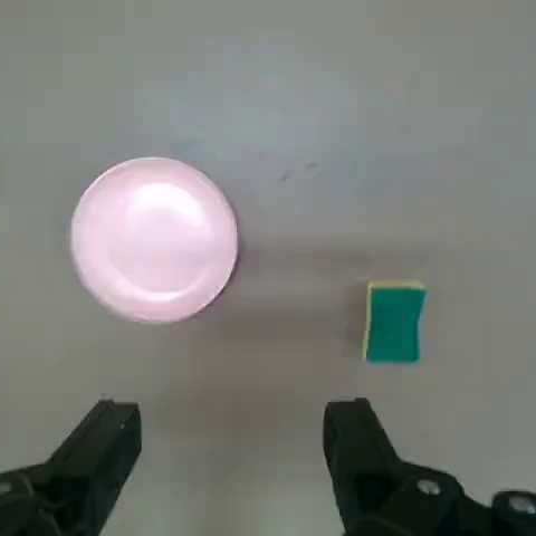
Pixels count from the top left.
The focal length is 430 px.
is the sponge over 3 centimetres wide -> yes
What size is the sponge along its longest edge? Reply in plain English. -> About 10.3 centimetres, I think.
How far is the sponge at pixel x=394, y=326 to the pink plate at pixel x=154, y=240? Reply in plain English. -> approx 31.9 centimetres
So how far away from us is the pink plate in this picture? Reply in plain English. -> 53.8 centimetres.
